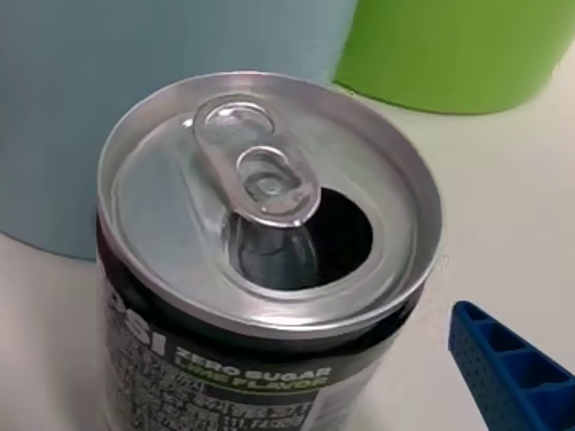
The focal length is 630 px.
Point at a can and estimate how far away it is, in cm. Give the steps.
Location: (248, 267)
Opposite edges: (105, 317), (407, 317)
Span in the image = 407 - 105 = 302 px
Physical span ~ 4.4 cm
Distance from the camera = focal length * physical span / span in the image = 630 * 4.4 / 302 = 9.2 cm
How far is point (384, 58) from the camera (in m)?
0.272
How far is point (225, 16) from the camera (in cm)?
15.0
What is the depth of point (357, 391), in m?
0.098
